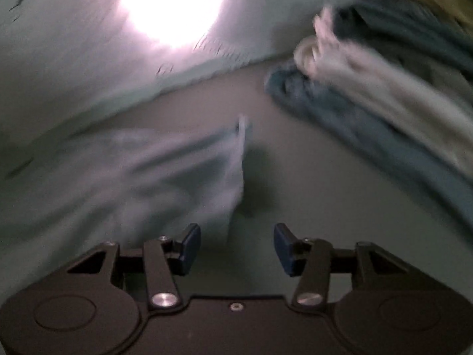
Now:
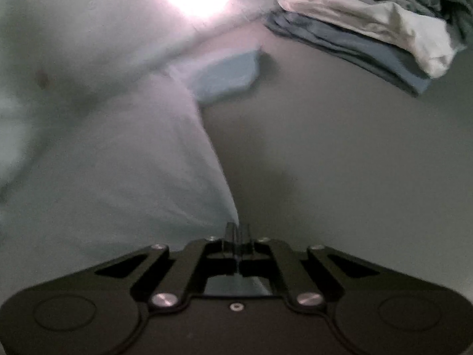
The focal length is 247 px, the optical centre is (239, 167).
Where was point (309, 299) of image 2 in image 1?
on the gripper
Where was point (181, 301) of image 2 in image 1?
on the gripper
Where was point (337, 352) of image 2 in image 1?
on the gripper
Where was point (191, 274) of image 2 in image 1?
on the gripper
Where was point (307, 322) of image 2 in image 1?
on the gripper
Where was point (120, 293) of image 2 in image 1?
on the gripper
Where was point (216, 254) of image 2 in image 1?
on the gripper
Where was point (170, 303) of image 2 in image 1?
on the gripper
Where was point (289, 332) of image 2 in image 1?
on the gripper
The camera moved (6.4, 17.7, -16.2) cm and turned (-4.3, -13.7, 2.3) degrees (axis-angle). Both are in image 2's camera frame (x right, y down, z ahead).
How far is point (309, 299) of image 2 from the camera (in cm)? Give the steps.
Same point in image 1: it moves with the camera, so can't triangulate
Depth by eye ≈ 5.5 cm
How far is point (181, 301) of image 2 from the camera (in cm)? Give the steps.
Same point in image 1: it moves with the camera, so can't triangulate
Depth by eye ≈ 5.5 cm
